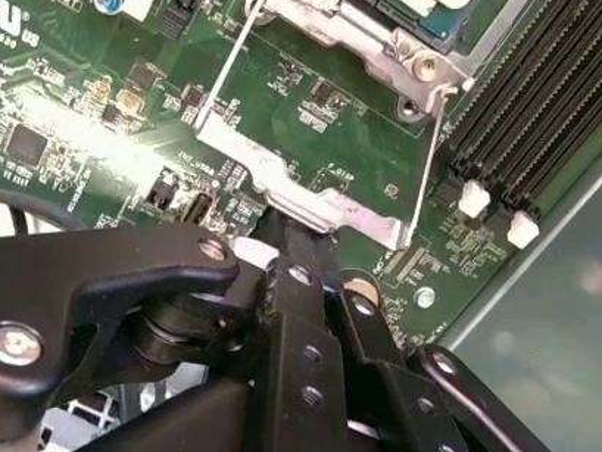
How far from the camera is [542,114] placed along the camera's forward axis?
0.634 ft

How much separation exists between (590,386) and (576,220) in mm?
54

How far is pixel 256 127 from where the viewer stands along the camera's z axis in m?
0.190

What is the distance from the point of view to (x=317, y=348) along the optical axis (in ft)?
0.312

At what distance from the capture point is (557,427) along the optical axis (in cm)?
19.4

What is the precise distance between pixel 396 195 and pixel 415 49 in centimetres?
4.7

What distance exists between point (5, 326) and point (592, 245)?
0.568 ft

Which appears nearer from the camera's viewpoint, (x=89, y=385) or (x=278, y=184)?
(x=89, y=385)

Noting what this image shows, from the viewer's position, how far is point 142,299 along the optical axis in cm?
10.2

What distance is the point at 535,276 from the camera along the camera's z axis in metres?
0.202

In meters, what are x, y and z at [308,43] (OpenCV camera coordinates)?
(0.002, -0.055, 0.182)

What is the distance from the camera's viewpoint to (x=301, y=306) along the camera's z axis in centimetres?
11.5

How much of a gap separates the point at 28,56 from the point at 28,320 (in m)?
0.132

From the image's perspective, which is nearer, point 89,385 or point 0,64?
point 89,385

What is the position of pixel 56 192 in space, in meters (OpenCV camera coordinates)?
(-0.083, -0.012, 0.193)

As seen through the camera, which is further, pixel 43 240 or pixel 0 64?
pixel 0 64

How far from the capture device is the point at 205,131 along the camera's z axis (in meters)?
0.187

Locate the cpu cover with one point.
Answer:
[302,190]
